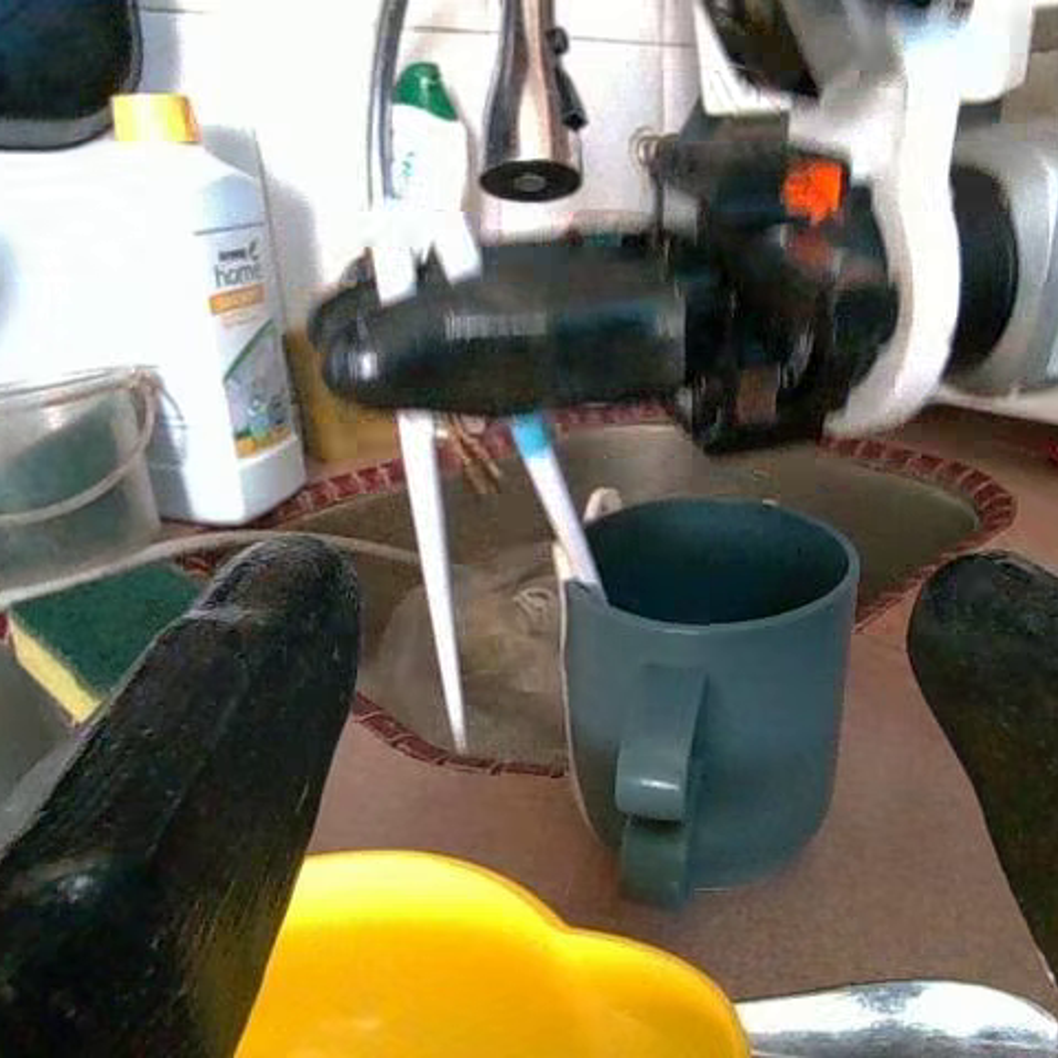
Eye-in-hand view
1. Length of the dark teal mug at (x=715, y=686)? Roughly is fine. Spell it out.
eleven centimetres
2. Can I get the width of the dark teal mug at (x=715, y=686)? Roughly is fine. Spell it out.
seven centimetres
